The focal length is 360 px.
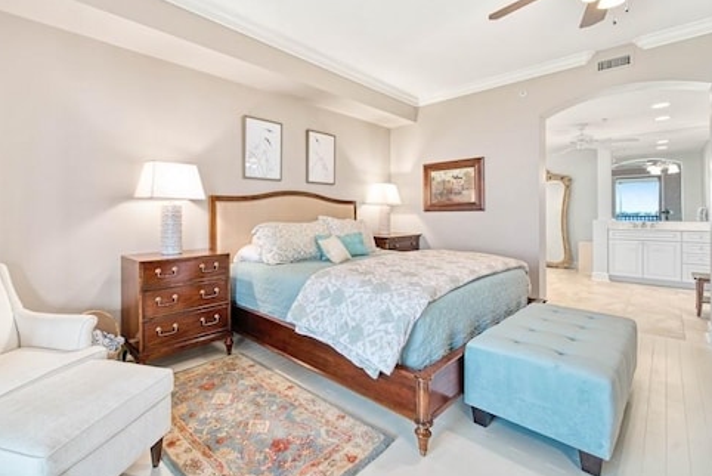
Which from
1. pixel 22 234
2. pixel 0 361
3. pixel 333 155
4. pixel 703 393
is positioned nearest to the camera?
pixel 0 361

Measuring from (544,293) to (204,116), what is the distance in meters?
4.23

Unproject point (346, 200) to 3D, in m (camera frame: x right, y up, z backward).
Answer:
(-0.17, 0.54, -4.87)

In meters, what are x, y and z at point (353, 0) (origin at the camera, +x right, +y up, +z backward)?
(-0.03, 1.84, -2.64)

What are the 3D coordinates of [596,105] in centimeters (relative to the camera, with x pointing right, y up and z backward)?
(317, 181, -508)

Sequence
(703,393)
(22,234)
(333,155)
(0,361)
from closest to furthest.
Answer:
(0,361) → (22,234) → (703,393) → (333,155)

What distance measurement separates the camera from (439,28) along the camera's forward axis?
10.4 ft

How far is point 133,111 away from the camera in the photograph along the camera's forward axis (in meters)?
2.69

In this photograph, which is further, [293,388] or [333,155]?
[333,155]

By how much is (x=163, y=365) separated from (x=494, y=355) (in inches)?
95.3

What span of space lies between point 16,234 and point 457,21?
374 cm

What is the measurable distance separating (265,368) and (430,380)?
4.63 feet

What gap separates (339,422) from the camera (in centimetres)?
219

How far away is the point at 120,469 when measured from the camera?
144 cm

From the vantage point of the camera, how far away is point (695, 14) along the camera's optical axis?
10.6ft

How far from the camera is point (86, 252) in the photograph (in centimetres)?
251

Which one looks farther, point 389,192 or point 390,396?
point 389,192

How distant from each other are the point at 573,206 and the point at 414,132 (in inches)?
197

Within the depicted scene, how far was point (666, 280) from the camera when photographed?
6.39m

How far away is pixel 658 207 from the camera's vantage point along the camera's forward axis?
8170 millimetres

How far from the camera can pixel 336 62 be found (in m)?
3.75

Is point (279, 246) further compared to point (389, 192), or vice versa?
point (389, 192)

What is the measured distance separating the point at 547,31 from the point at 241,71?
283 cm
